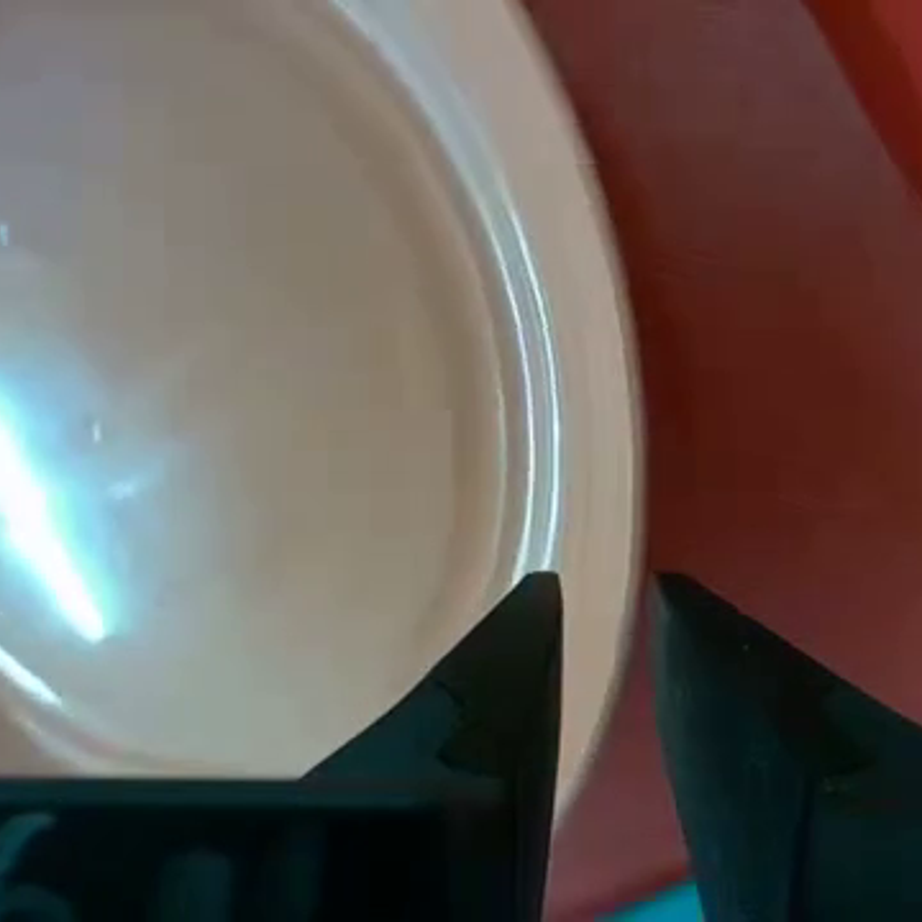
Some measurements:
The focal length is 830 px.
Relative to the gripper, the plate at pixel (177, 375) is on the left.
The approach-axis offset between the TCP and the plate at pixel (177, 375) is 8.3 cm.
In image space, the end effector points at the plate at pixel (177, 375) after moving up.
